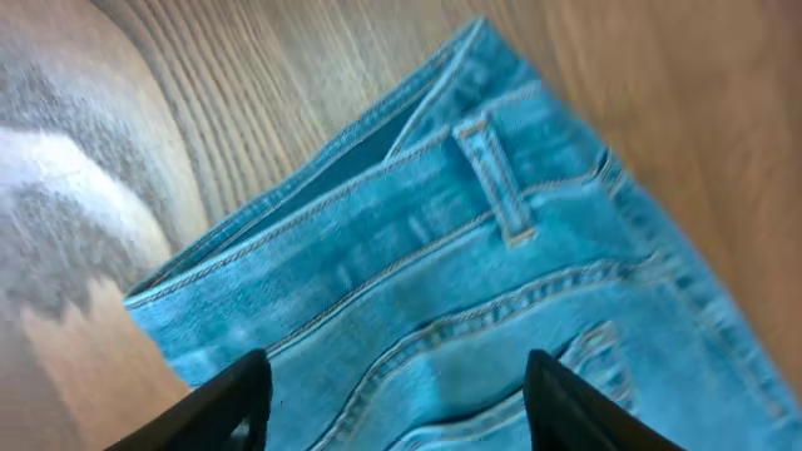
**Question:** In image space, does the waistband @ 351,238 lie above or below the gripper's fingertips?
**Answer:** Above

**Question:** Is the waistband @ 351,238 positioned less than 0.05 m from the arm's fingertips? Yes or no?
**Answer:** No

